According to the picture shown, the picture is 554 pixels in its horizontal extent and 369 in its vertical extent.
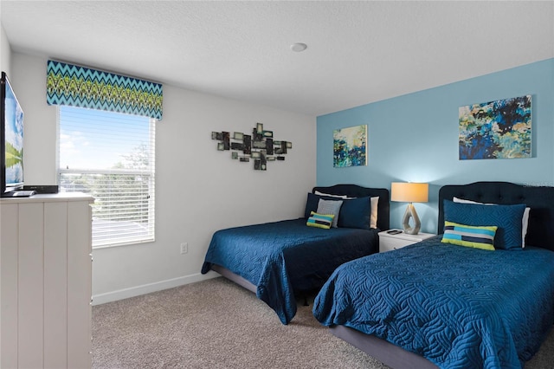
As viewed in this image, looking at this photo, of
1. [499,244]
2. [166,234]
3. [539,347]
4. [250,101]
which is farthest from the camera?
[250,101]

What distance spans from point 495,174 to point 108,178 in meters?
3.89

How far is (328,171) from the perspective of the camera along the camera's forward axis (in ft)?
15.1

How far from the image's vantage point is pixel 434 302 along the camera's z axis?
153cm

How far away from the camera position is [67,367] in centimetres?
140

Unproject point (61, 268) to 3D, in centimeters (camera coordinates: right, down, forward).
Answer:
(-102, 40, 139)

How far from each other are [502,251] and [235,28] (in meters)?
2.73

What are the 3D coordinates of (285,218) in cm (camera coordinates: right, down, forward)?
(13, 52, 445)

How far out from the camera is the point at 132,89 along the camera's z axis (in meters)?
3.00

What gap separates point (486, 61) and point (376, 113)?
4.69 feet

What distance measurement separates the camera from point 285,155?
173 inches

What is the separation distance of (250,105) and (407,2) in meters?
2.52

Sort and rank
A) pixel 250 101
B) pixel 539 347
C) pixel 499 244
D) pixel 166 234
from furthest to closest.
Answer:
pixel 250 101, pixel 166 234, pixel 499 244, pixel 539 347

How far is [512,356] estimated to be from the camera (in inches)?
52.9

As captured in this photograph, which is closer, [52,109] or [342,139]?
[52,109]

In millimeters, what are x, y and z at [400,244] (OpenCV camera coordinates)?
(1354, 660, 3207)

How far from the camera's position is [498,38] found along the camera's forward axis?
7.27 ft

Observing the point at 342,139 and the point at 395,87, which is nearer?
the point at 395,87

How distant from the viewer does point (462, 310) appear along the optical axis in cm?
144

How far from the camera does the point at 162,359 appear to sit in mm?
2008

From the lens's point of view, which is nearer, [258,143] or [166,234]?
[166,234]

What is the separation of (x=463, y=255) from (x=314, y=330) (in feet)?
4.30

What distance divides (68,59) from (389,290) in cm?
319
